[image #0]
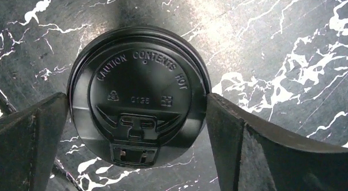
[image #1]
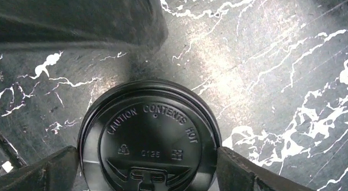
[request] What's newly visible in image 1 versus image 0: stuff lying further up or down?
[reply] Up.
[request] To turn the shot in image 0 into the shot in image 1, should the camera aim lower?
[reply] No.
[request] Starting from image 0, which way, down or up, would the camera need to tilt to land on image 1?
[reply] Up.
